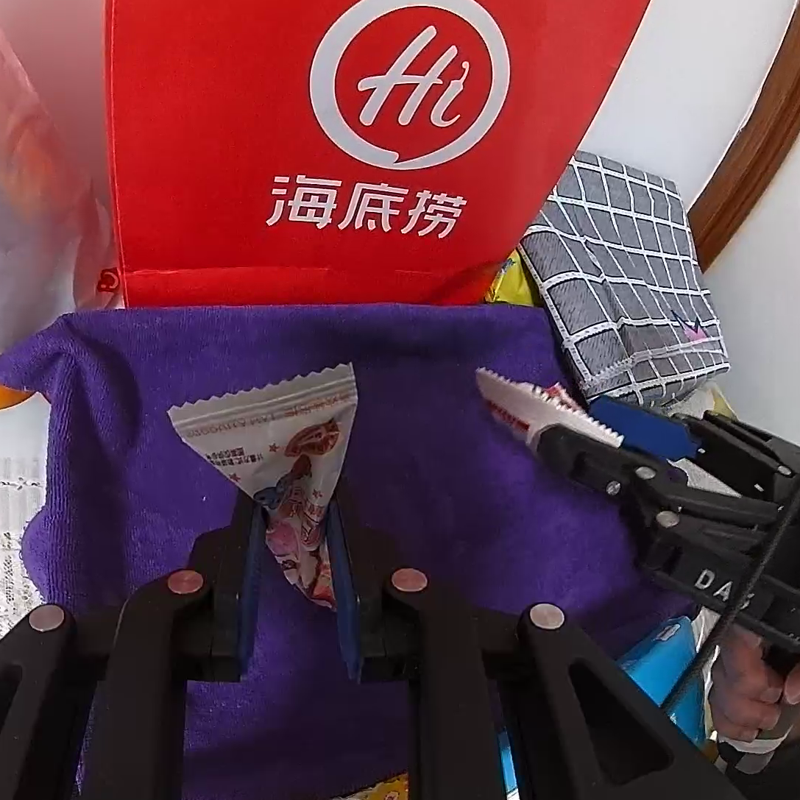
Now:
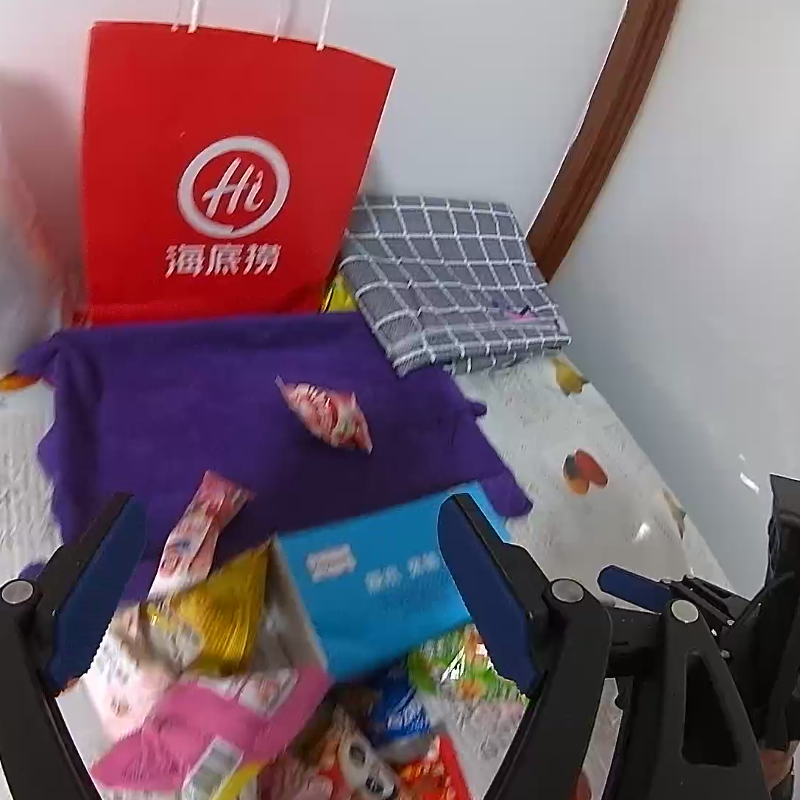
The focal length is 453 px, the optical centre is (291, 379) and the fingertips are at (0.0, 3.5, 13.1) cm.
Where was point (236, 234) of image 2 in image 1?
[404, 165]
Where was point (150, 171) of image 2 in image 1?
[259, 18]
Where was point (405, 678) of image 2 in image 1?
out of view
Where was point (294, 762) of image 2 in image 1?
out of view
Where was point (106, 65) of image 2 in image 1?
out of view
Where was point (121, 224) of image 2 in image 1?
[187, 122]
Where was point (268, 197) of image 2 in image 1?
[472, 109]
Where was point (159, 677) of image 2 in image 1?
out of view
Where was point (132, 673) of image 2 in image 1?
out of view
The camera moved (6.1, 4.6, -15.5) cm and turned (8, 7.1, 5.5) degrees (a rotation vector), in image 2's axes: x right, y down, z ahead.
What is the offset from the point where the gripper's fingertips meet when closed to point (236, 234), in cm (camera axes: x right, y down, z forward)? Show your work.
Match in image 1: (404, 165)
Lens distortion: too large to triangulate
Estimated depth ~ 34.5 cm
Right of the camera ~ -4.3 cm
Down from the camera ~ -11.5 cm
Offset = (right, down, depth) - fingertips = (-4.3, -11.5, 34.5) - (0.0, 3.5, 13.1) = (-4.3, -15.0, 21.4) cm
Between the fingers? no
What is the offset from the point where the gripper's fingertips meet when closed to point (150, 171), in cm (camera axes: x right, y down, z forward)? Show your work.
Match in image 1: (259, 18)
Lens distortion: too large to triangulate
Estimated depth ~ 27.8 cm
Right of the camera ~ -9.7 cm
Down from the camera ~ -14.3 cm
Offset = (right, down, depth) - fingertips = (-9.7, -14.3, 27.8) - (0.0, 3.5, 13.1) = (-9.7, -17.8, 14.7) cm
Between the fingers? no
